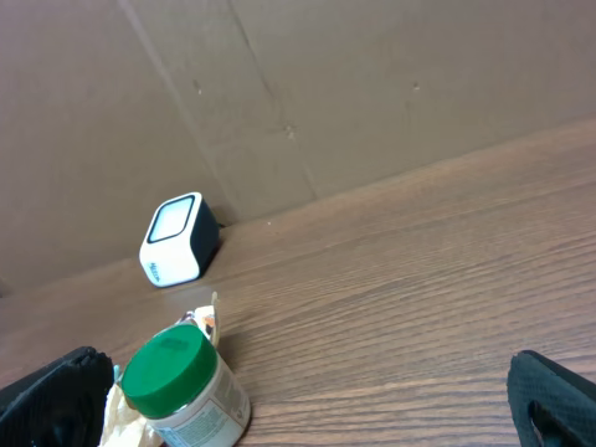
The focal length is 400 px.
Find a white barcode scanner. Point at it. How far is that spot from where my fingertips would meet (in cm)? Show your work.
Where the fingertips would meet: at (315, 369), depth ≈ 9.5 cm
White barcode scanner: at (180, 241), depth ≈ 56.1 cm
Forward = object depth - fingertip depth = 56.1 - 9.5 = 46.6 cm
Right of the fingertips ≈ -18.9 cm
Down from the fingertips ≈ -0.7 cm
Total distance = √(forward² + right² + down²) = √(46.6² + (-18.9)² + (-0.7)²) = 50.3 cm
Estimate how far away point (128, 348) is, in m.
0.489
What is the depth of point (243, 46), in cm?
55.6
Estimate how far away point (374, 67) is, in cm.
54.6
